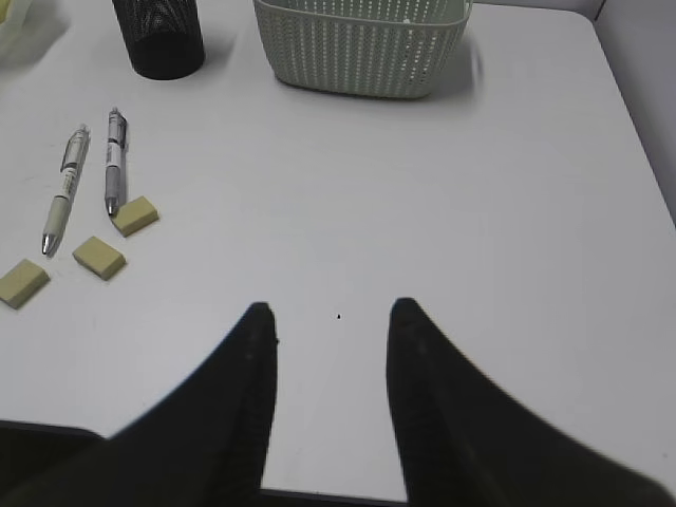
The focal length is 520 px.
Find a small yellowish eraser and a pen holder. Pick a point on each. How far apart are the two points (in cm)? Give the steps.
Small yellowish eraser: at (26, 279), depth ≈ 36.4 cm
Pen holder: at (161, 29), depth ≈ 48.8 cm
Gap across the image ≈ 22.9 cm
Depth gap = 48.8 - 36.4 = 12.4 cm
Distance = √(gap across the image² + depth gap²) = √(22.9² + 12.4²) = 26.0 cm
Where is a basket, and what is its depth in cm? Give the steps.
Position in the image: (376, 48)
Edge pixels: (264, 49), (452, 49)
Size in pixels = 452 - 264 = 188 px
Actual size ≈ 17.6 cm
Distance = focal length · actual size / size in pixels = 520 · 17.6 / 188 = 48.7 cm
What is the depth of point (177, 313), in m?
0.36
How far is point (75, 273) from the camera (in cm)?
38.0
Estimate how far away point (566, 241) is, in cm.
41.6
